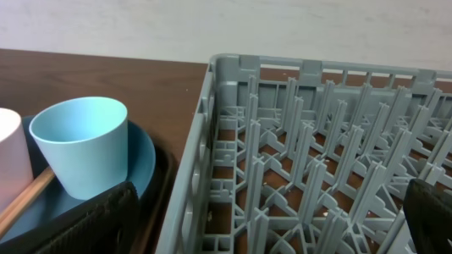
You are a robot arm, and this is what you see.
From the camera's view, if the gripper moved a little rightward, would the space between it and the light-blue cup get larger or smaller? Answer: larger
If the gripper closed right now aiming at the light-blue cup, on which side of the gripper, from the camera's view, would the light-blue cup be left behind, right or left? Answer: left
